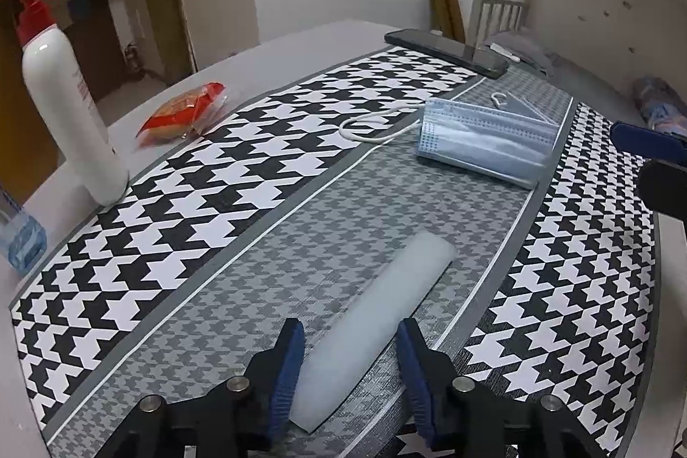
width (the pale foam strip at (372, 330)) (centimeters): 2.3
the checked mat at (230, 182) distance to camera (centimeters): 18.4
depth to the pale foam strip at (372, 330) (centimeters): 12.2
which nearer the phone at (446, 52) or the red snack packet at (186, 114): red snack packet
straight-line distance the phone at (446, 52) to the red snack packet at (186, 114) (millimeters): 303
